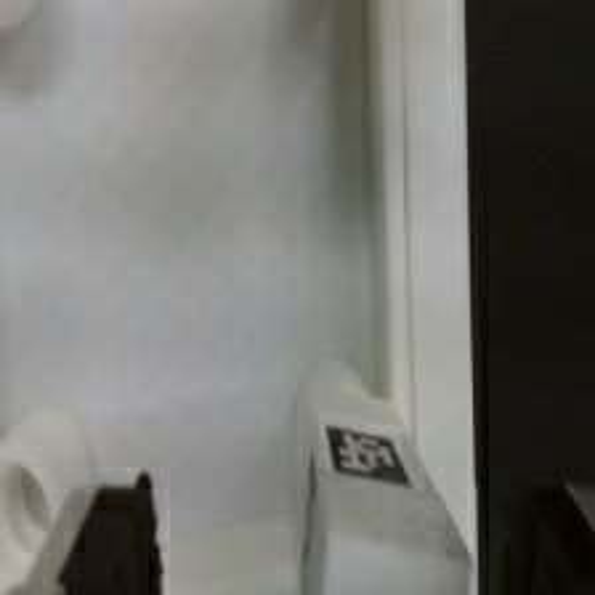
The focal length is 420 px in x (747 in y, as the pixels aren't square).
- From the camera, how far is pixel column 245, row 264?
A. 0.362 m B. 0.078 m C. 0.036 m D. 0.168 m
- D. 0.168 m
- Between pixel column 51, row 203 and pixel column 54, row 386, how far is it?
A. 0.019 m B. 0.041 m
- B. 0.041 m
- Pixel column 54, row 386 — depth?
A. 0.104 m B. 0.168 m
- B. 0.168 m
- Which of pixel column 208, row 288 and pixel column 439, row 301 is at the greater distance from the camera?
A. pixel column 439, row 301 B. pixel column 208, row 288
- B. pixel column 208, row 288
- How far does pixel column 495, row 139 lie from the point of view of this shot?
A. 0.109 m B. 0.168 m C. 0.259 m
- B. 0.168 m
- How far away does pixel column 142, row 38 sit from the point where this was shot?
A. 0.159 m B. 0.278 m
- A. 0.159 m
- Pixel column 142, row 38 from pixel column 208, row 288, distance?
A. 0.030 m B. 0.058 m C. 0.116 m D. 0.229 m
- B. 0.058 m
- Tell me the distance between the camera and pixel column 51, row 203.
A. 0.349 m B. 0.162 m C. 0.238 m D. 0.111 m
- B. 0.162 m
